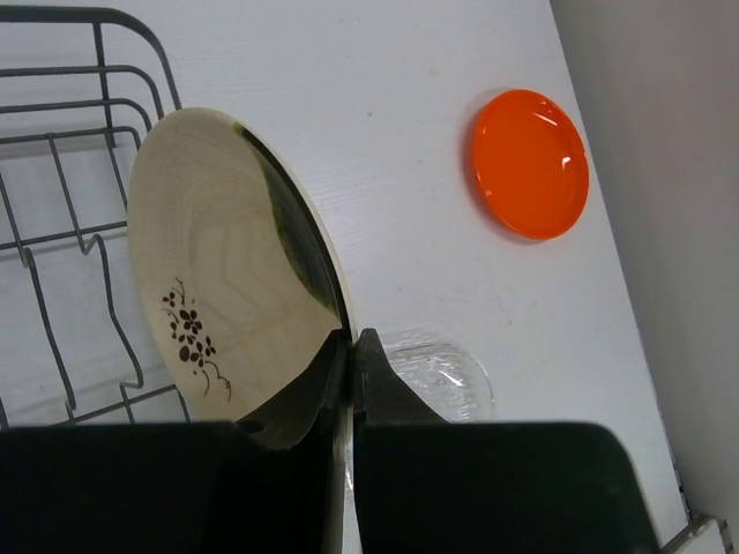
A string stretched from the surface at (616, 431) to the cream plate seen at (219, 277) would measure 18.6 inches.
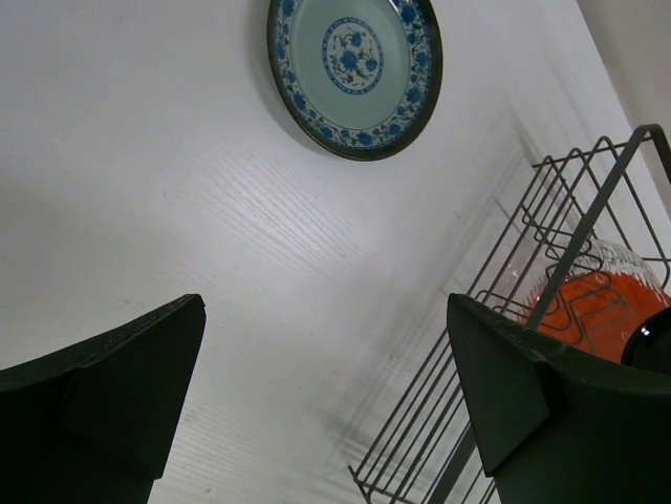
A string stretched from the teal plate seen at (355, 74) to the surface at (244, 86) would measure 3.4 inches.
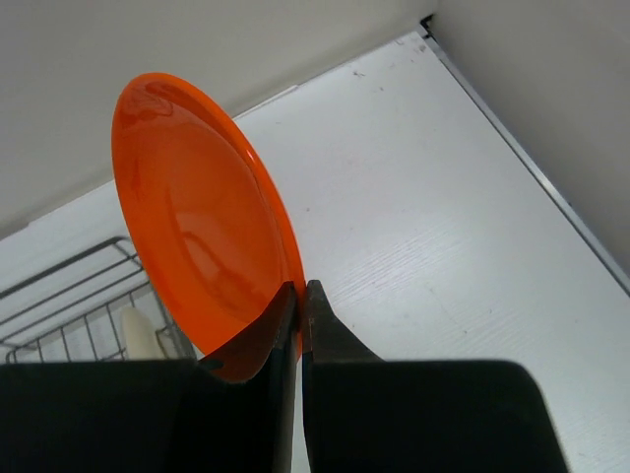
A string stretched from the surface at (199, 338) to the plate seen at (197, 236) would measure 2.3 inches.
